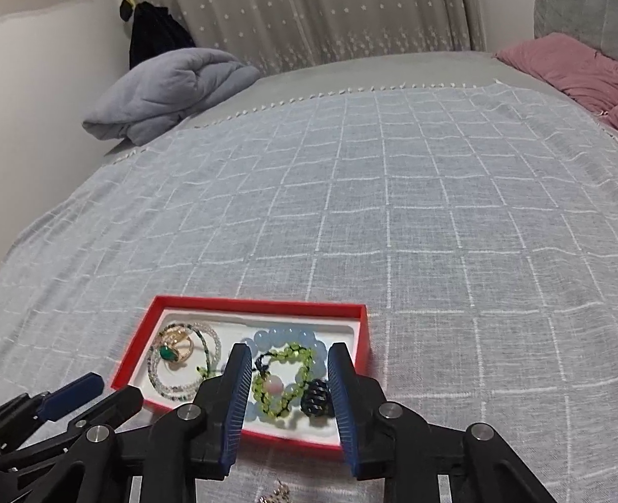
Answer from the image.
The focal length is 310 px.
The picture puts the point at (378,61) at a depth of 99.6 cm.
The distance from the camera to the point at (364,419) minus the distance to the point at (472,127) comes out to -38.2 cm.
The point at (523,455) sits 13.0 cm from the camera.
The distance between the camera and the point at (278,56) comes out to 179.5 cm.
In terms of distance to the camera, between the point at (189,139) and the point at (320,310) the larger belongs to the point at (189,139).
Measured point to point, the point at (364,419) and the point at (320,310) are 12.8 cm apart.
